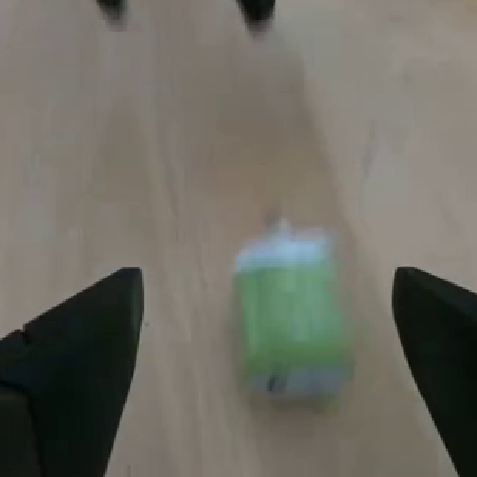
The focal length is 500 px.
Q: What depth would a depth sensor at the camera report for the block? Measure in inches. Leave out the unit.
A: 5.1
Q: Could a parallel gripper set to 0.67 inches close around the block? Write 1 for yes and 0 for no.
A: 0
